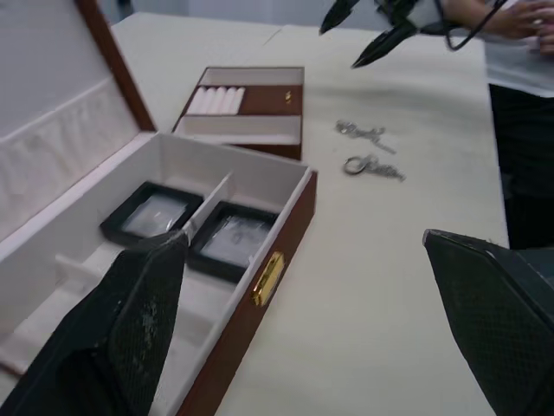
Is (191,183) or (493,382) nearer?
(493,382)

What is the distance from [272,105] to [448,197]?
23.0 centimetres

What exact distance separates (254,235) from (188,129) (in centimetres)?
19.6

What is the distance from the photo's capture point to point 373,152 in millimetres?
396

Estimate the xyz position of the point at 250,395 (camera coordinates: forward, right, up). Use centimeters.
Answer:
(21.4, -1.8, -12.0)

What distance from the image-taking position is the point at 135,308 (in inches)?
2.56

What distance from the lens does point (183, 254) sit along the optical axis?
0.09 m

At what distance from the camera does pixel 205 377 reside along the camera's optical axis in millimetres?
176

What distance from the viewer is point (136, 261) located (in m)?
0.07

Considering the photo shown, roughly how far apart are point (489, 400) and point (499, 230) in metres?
0.28

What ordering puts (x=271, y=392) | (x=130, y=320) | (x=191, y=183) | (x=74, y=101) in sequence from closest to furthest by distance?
1. (x=130, y=320)
2. (x=271, y=392)
3. (x=74, y=101)
4. (x=191, y=183)

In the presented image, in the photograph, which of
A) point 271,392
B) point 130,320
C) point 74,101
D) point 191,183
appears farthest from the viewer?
point 191,183

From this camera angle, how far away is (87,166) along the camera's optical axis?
0.30 m

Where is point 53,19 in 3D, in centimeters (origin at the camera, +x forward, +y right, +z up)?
(26.6, -17.8, 14.6)

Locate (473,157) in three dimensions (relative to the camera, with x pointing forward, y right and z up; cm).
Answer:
(38.2, 21.9, 5.4)

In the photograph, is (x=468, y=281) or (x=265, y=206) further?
(x=265, y=206)

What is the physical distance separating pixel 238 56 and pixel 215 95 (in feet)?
0.69

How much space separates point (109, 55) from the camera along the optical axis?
1.002ft

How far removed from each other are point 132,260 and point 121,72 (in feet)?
0.98

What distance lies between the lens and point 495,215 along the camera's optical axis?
0.32 meters

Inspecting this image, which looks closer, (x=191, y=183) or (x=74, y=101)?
(x=74, y=101)

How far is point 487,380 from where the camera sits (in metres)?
0.07

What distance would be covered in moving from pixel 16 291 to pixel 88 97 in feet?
0.55
